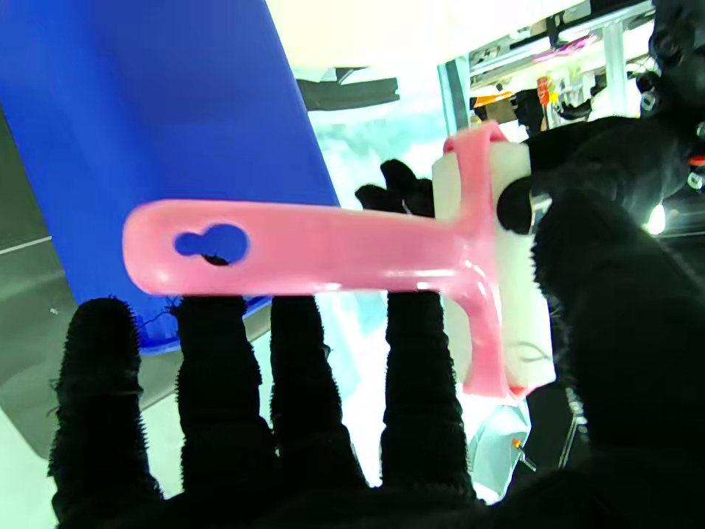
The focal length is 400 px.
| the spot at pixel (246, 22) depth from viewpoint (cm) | 31.6 |
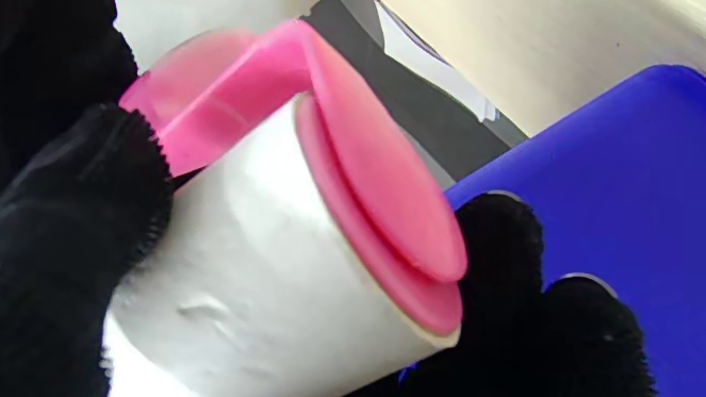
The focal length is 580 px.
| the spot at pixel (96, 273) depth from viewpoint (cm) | 7.3 |
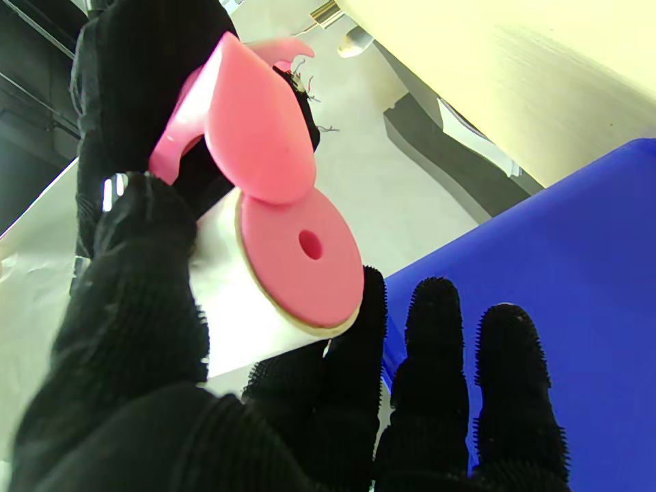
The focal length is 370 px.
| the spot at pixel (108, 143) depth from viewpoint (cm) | 14.2 |
